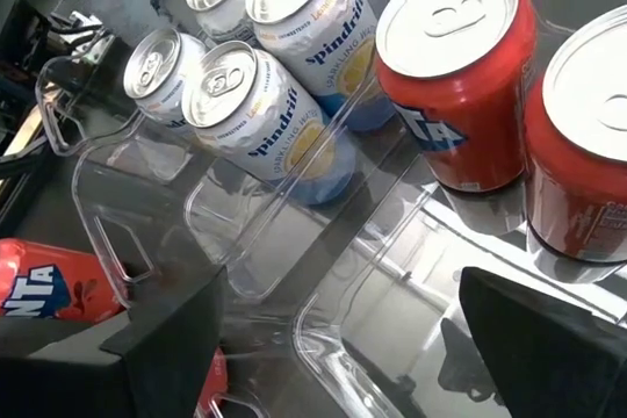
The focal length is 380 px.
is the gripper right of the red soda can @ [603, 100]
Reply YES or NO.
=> NO.
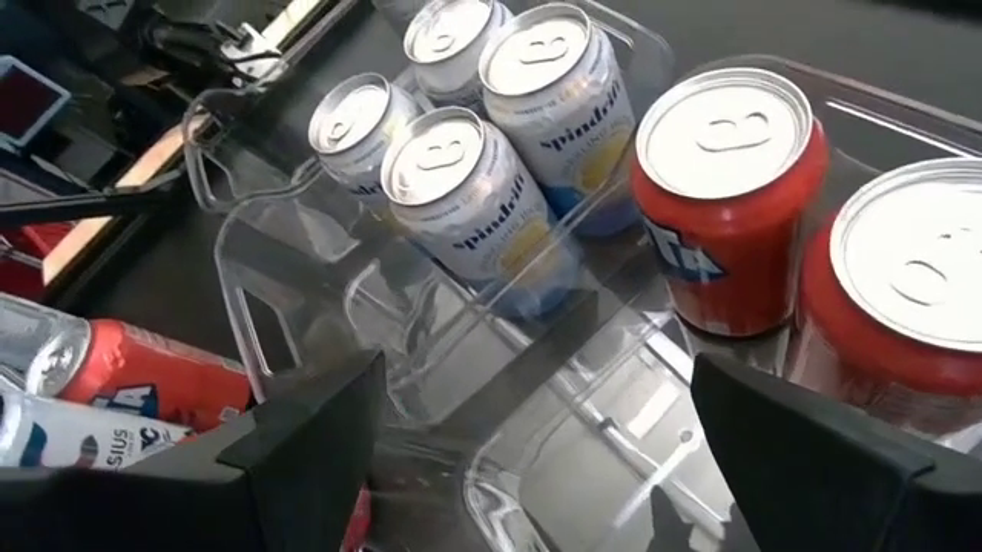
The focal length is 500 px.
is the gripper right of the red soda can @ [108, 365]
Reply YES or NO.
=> YES.
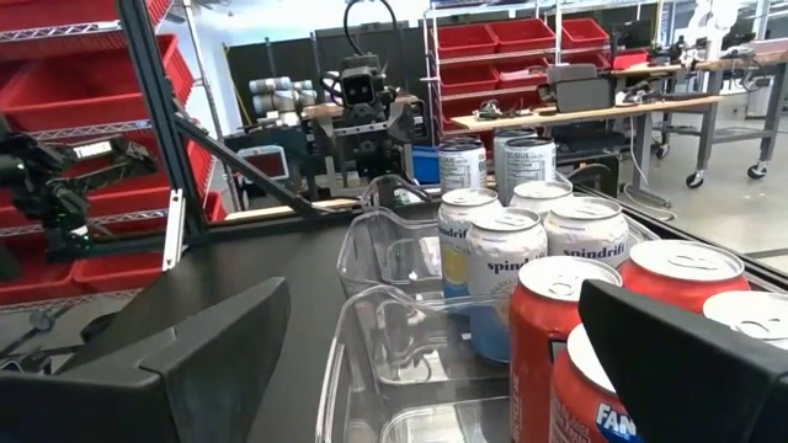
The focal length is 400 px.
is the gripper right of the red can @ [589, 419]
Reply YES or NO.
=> NO.
